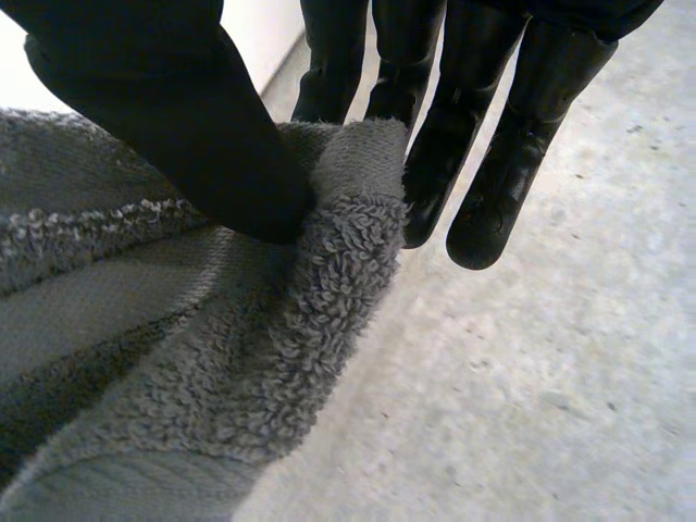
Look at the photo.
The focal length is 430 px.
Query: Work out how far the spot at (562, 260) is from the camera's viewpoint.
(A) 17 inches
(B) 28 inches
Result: (B)
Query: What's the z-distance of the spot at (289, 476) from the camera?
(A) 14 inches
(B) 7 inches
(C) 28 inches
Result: (C)
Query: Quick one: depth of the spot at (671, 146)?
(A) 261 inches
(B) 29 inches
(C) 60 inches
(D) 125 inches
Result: (B)
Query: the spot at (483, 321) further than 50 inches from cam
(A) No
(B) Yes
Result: (A)
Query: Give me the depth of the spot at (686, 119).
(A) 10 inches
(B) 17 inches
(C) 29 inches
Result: (C)
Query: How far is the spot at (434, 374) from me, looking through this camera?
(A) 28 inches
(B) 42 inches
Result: (A)
